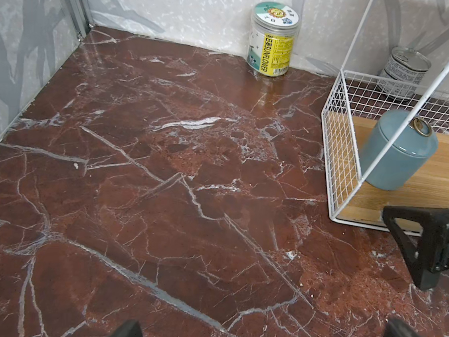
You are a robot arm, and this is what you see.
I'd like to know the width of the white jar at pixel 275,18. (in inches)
2.9 inches
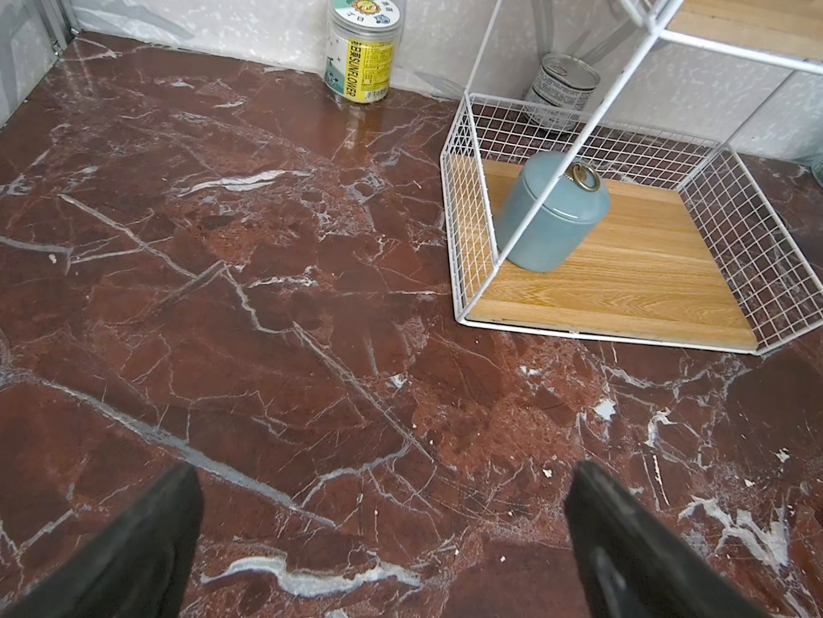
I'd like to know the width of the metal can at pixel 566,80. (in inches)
2.7 inches
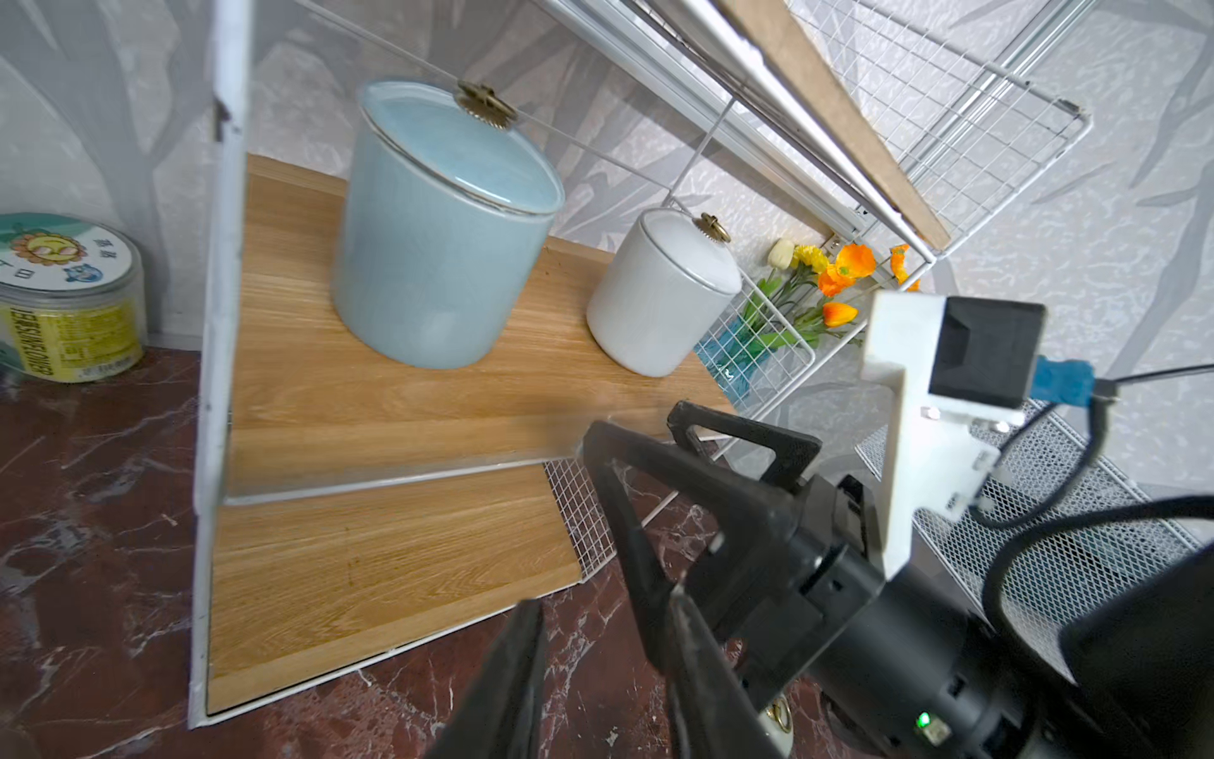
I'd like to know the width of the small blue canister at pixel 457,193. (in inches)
3.0 inches
